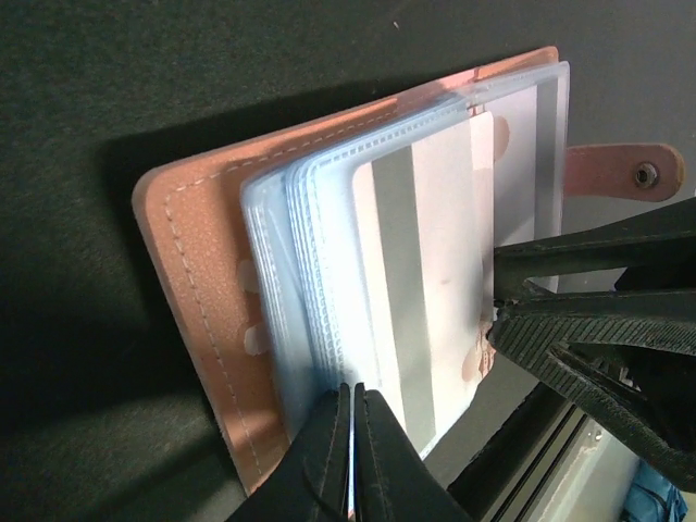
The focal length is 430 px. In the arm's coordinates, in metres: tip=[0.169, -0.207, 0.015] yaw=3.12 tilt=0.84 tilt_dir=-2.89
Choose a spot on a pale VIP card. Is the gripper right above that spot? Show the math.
Pale VIP card: pixel (424, 196)
Going straight down, the gripper lands at: (323, 396)
Error right in the image ≈ 0.018 m
Error up in the image ≈ 0.046 m
Image right, in the arm's axes = (cos(yaw), sin(yaw)) = (cos(3.12), sin(3.12)) = (-1.000, 0.022)
Image up, in the arm's axes = (-sin(yaw), cos(yaw)) = (-0.022, -1.000)
Move = error right · image right + error up · image up = 0.018 · (-1.000, 0.022) + 0.046 · (-0.022, -1.000) = (-0.019, -0.046) m
Goal = tip + move = (0.169, -0.207) + (-0.019, -0.046) = (0.150, -0.253) m
Distance to move = √((-0.019)² + (-0.046)²) = 0.050 m
Lined up (within 0.02 m)? 0.050 ≥ 0.02, so no
